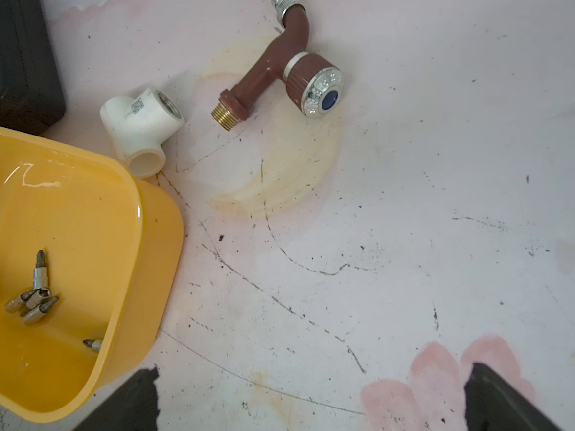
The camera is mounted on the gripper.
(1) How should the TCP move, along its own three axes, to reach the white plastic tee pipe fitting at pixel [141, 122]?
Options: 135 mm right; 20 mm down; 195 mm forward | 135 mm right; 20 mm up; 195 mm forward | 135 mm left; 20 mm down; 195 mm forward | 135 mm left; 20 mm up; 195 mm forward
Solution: 135 mm left; 20 mm up; 195 mm forward
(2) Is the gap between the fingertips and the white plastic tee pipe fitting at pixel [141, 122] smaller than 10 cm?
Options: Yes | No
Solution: No
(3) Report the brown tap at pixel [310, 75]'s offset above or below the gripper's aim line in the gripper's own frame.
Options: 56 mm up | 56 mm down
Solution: 56 mm up
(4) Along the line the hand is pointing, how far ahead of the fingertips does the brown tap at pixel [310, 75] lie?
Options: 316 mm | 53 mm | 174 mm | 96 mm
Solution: 174 mm
